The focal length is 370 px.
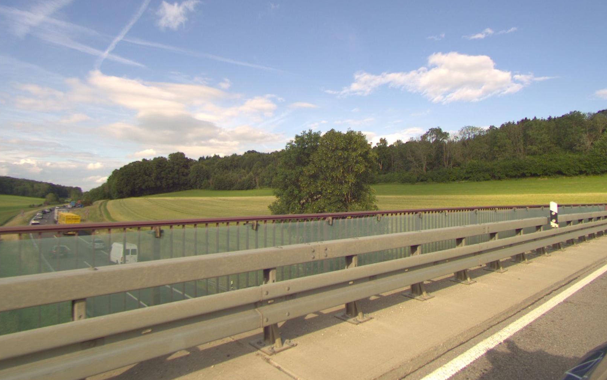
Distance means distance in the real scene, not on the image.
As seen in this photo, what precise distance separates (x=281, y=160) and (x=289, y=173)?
4071 mm

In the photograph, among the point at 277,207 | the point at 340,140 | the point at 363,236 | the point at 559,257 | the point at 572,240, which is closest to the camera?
the point at 363,236

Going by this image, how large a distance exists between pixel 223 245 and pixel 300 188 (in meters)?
23.6

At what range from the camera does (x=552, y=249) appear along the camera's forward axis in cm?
939

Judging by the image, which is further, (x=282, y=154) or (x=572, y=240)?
(x=282, y=154)

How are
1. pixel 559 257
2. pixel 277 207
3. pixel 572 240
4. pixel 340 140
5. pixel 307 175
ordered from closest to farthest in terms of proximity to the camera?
pixel 559 257, pixel 572 240, pixel 340 140, pixel 307 175, pixel 277 207

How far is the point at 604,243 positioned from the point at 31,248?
58266 millimetres

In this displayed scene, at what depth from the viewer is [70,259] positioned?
44.0 m

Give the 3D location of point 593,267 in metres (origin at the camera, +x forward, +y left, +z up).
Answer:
(7.66, -5.63, -1.46)

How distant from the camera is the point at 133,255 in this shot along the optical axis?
4058cm

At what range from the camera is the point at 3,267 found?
36.6m

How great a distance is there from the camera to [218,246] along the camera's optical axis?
54.8 metres

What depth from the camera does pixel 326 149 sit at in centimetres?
3244

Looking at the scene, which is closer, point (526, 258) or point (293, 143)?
point (526, 258)

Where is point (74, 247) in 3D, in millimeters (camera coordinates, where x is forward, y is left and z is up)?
(54893, 35097, -8481)

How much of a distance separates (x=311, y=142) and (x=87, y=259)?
31.9 m

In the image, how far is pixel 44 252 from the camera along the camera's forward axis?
48.9 m

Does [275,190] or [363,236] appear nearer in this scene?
[363,236]

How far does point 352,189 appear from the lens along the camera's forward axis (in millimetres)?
34268

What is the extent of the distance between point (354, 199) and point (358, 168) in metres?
4.92

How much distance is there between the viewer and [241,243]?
182ft

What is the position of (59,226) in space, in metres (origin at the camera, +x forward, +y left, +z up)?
(76.53, 52.19, -7.63)

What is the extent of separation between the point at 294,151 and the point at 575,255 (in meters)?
27.4
